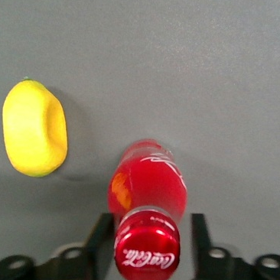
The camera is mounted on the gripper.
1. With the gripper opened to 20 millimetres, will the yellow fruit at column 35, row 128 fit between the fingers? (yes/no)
No
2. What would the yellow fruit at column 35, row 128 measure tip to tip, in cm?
8.1 centimetres.
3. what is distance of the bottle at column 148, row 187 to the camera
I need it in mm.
Around 146 millimetres.
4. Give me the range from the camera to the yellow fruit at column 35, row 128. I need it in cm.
22.9 centimetres.
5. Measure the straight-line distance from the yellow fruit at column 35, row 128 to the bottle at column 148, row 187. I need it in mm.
Around 129 millimetres, point to point.
